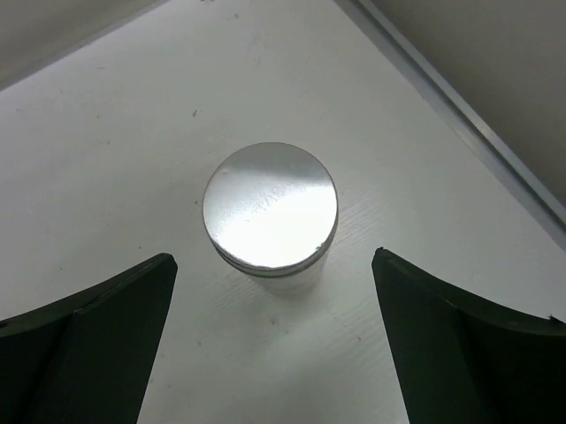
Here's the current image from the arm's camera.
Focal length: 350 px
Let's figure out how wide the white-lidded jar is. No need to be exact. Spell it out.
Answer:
Six centimetres.
